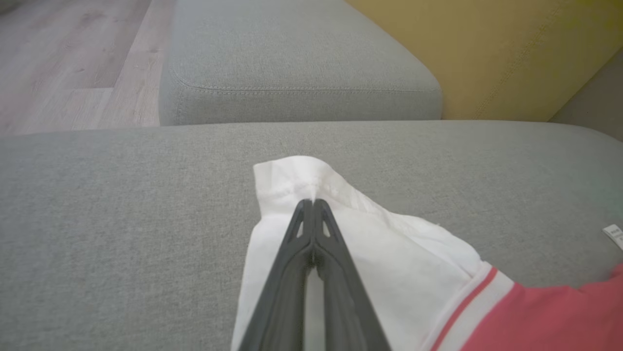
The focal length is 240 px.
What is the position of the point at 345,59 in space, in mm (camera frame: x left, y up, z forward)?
(-61, 235, 437)

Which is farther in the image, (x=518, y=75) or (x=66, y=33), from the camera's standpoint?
(x=66, y=33)

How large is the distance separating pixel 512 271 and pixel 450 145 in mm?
153

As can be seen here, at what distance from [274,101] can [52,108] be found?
874 millimetres

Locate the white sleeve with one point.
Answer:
(389, 253)

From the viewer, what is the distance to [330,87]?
1.326 ft

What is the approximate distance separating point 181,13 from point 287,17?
0.234m

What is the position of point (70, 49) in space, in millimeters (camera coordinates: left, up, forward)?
(1065, 598, 975)

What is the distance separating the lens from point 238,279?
13.6cm

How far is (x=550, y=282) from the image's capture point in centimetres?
16.3

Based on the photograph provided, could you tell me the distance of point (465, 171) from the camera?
237 mm

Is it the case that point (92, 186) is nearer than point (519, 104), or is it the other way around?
point (92, 186)

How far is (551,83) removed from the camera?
18.22 inches

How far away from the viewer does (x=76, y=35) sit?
106.2 cm

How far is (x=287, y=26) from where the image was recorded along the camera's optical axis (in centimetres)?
47.2

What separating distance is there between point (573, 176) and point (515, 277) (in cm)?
20.9

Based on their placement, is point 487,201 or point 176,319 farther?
point 487,201

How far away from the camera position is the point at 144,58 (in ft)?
3.334
